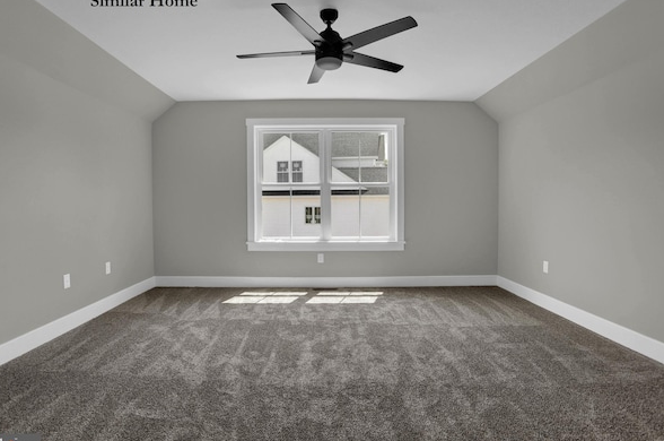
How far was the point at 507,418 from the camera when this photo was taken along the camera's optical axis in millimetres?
1983

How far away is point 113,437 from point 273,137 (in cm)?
397

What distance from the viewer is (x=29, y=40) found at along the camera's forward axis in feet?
8.68

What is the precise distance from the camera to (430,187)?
5012 mm

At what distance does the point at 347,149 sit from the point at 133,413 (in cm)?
392

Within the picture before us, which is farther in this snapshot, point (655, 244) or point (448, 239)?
point (448, 239)

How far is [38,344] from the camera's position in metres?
2.98

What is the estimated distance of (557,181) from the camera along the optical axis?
391 cm

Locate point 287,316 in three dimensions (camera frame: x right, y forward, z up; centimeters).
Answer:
(-46, 376, -97)

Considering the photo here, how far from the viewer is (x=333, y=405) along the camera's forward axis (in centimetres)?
210

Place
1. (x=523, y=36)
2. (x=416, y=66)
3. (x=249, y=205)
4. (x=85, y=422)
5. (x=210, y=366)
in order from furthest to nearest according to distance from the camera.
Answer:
(x=249, y=205), (x=416, y=66), (x=523, y=36), (x=210, y=366), (x=85, y=422)

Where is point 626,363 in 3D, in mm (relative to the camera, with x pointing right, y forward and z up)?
(2094, 2688, -1017)

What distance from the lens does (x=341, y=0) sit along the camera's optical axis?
254 cm

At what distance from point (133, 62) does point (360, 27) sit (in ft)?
7.25

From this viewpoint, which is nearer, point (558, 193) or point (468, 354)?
point (468, 354)

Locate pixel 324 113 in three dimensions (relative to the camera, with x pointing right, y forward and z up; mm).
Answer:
(-100, 4934, 1425)

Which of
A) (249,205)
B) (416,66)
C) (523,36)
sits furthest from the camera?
(249,205)

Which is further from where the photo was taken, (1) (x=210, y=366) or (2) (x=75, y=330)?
(2) (x=75, y=330)

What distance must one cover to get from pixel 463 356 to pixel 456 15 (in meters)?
2.52

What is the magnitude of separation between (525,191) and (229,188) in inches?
146

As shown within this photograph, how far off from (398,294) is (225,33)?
3.40 m

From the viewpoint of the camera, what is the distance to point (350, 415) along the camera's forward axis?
2000mm

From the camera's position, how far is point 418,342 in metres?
3.10
